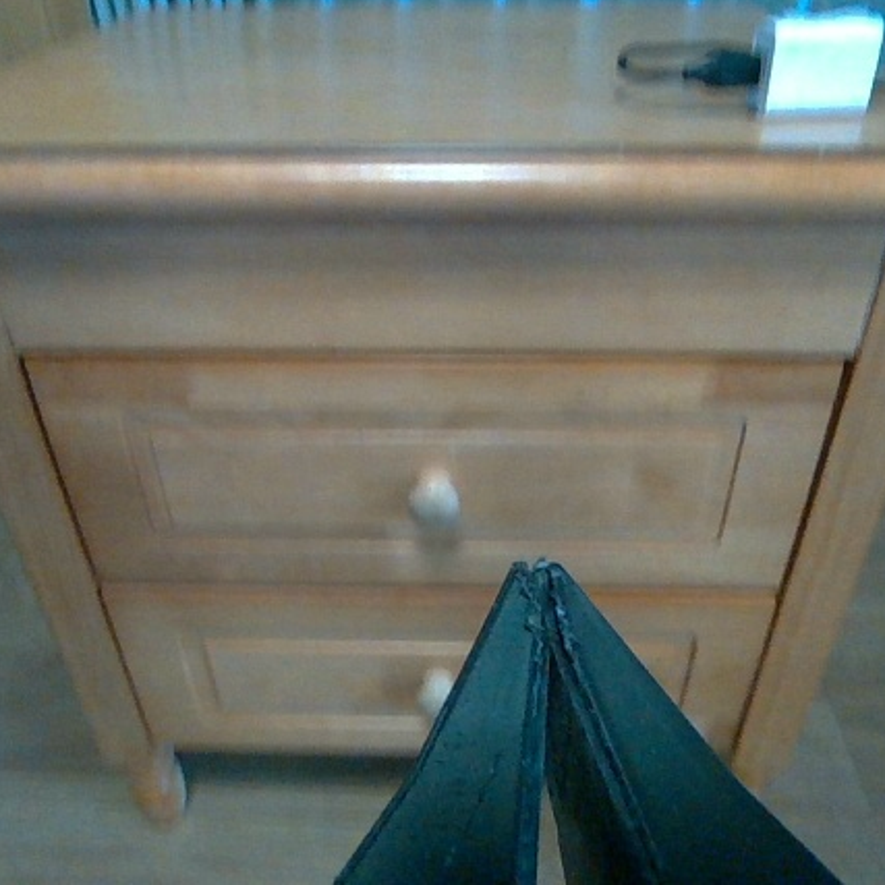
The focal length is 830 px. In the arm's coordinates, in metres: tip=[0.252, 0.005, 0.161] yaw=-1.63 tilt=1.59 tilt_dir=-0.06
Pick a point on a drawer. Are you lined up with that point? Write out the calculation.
Drawer: pixel (438, 471)
Spot straight below the gripper: below the image
Offset right in the image ≈ -0.018 m
Offset up in the image ≈ 0.253 m
Image right, in the arm's axes = (cos(yaw), sin(yaw)) = (cos(-1.63), sin(-1.63)) = (-0.059, -0.998)
Image up, in the arm's axes = (-sin(yaw), cos(yaw)) = (0.998, -0.059)
Move = offset right × image right + offset up × image up = -0.018 × (-0.059, -0.998) + 0.253 × (0.998, -0.059) = (0.254, 0.003) m
New position = tip + move = (0.252, 0.005) + (0.254, 0.003) = (0.506, 0.008) m
Length of the move = √(0.254² + 0.003²) = 0.254 m
Lined up (within 0.02 m)? 0.254 ≥ 0.02, so no
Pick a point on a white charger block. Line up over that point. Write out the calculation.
White charger block: pixel (817, 61)
Spot straight below the gripper: below the image
Offset right in the image ≈ 0.143 m
Offset up in the image ≈ 0.283 m
Image right, in the arm's axes = (cos(yaw), sin(yaw)) = (cos(-1.63), sin(-1.63)) = (-0.059, -0.998)
Image up, in the arm's axes = (-sin(yaw), cos(yaw)) = (0.998, -0.059)
Move = offset right × image right + offset up × image up = 0.143 × (-0.059, -0.998) + 0.283 × (0.998, -0.059) = (0.274, -0.159) m
New position = tip + move = (0.252, 0.005) + (0.274, -0.159) = (0.526, -0.154) m
Length of the move = √(0.274² + (-0.159)²) = 0.317 m
Lined up before the move (within 0.02 m)? 0.317 ≥ 0.02, so no
